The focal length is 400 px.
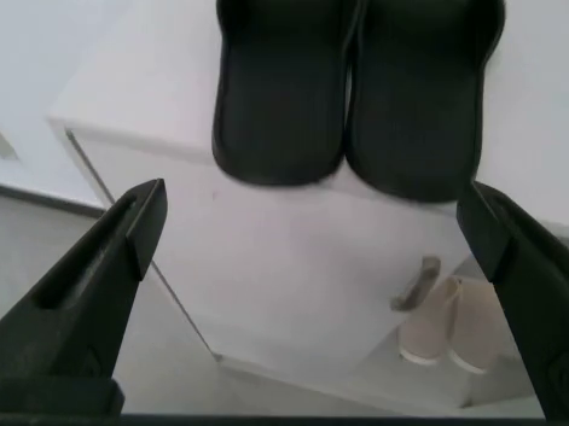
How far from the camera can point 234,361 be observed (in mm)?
785

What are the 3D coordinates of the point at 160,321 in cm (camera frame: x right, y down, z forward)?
(-26.2, 22.9, 83.6)

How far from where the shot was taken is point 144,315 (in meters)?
0.843

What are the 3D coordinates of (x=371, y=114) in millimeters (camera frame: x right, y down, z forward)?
(49, -55, 220)

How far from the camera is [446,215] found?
22.8cm

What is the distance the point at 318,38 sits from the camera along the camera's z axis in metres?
0.246

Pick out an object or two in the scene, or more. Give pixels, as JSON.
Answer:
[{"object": "black slippers", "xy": [358, 93]}]

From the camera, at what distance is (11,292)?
866 mm

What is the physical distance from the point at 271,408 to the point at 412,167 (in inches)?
26.95

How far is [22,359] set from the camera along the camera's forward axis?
0.064 metres

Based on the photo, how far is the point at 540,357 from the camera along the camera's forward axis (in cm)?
8.5

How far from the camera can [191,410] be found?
0.759 m

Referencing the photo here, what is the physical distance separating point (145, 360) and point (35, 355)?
822 mm
